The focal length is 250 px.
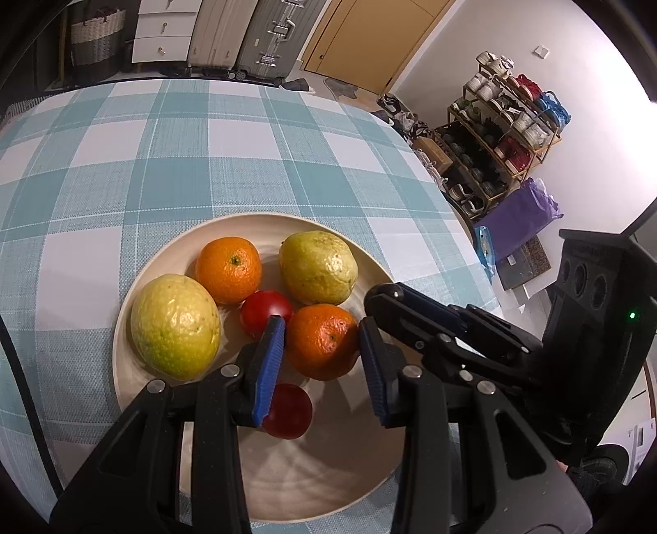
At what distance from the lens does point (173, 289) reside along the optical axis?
0.324ft

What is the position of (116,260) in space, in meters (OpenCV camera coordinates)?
(-0.140, 0.002, 0.131)

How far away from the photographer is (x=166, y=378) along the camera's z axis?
0.354 ft

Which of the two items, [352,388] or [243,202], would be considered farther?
[243,202]

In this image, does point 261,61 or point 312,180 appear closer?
point 312,180

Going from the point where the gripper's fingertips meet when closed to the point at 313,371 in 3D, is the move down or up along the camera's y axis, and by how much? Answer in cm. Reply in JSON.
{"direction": "down", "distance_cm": 2.0}

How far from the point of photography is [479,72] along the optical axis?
3.499 ft

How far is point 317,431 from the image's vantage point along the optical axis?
131 millimetres

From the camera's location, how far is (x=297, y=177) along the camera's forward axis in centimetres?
24.3

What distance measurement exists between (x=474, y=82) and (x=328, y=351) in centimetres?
177.2

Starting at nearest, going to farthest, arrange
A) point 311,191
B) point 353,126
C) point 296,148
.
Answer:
point 311,191
point 296,148
point 353,126

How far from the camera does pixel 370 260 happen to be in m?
0.187

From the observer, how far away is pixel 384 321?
138 millimetres

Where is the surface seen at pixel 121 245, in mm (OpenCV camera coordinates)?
(-141, -8, 137)

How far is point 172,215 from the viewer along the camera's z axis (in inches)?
6.54

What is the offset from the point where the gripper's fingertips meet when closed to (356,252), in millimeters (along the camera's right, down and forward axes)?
(26, -38, 56)

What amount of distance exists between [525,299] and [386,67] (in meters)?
2.224

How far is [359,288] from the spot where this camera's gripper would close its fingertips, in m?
0.069

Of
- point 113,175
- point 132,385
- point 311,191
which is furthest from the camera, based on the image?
point 311,191

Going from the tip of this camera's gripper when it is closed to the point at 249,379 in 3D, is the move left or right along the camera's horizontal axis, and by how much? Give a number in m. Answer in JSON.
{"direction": "left", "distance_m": 0.023}

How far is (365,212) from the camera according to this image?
0.261 meters

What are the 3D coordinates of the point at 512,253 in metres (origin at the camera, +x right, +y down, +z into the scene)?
(1.177, -0.023, 1.234)

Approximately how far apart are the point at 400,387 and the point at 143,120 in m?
0.319

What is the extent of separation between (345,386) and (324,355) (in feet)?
0.210

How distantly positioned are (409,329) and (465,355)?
0.112ft

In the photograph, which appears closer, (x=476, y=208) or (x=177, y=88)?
(x=177, y=88)

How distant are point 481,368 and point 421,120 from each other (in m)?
2.304
